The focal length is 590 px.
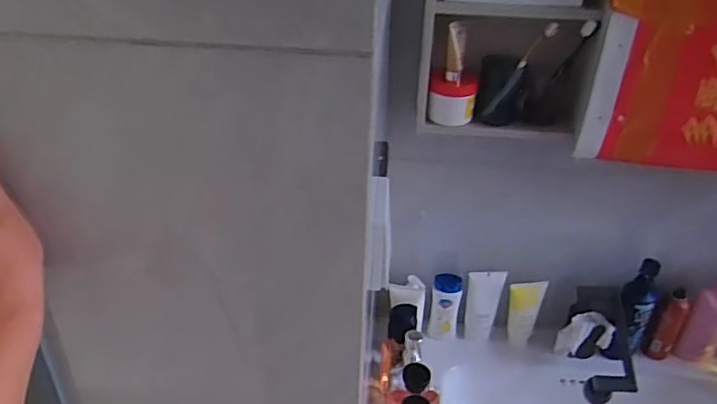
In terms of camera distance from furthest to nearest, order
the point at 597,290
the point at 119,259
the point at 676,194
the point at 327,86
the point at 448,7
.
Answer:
the point at 597,290, the point at 676,194, the point at 448,7, the point at 119,259, the point at 327,86

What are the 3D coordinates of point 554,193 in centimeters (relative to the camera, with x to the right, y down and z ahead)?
(39.5, -1.8, 119.0)

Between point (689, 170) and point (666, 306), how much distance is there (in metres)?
0.365

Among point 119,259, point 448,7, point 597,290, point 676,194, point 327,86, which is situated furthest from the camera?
point 597,290

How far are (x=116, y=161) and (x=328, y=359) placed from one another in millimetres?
226

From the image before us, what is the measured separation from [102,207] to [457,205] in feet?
3.179

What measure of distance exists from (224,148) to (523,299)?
1.040 metres

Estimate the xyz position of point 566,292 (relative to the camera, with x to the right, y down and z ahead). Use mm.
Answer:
(453, 196, 1284)

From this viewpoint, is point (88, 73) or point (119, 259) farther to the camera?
point (119, 259)

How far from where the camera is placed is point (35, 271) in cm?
42.4

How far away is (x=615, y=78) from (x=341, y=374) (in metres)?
0.646

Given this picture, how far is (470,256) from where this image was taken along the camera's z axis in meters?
1.349

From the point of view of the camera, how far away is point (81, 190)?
418mm

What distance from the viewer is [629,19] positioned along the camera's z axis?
839mm

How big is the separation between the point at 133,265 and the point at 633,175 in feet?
3.093

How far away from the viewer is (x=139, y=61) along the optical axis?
36.5 centimetres

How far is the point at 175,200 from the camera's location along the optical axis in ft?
1.359

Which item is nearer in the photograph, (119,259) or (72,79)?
(72,79)

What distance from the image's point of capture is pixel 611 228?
3.958 feet

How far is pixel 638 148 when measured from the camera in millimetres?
1004

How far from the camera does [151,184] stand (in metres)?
0.410

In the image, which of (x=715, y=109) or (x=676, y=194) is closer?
(x=715, y=109)

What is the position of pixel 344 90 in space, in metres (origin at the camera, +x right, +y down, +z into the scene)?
(-0.008, -0.067, 0.357)
